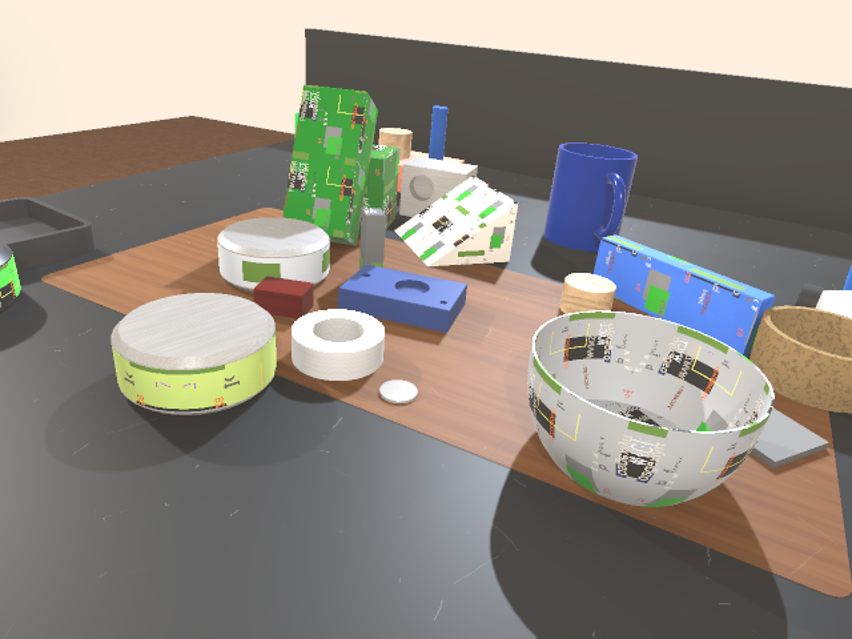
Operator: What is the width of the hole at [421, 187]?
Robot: 0.03 m
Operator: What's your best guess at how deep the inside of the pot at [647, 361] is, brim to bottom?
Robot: 0.05 m
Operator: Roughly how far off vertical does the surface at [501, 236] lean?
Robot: 0°
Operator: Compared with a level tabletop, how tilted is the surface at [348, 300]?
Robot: 90°
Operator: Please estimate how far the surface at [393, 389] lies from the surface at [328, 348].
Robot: 0.04 m
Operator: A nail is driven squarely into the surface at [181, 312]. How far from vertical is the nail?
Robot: 0°
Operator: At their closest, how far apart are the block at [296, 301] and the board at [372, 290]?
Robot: 0.02 m
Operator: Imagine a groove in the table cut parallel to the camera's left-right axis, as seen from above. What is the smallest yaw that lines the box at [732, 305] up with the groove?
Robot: 54°
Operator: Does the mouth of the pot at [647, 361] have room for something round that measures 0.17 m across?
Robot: nope
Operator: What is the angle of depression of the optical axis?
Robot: 27°
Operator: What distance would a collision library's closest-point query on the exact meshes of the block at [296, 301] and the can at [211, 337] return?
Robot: 0.04 m
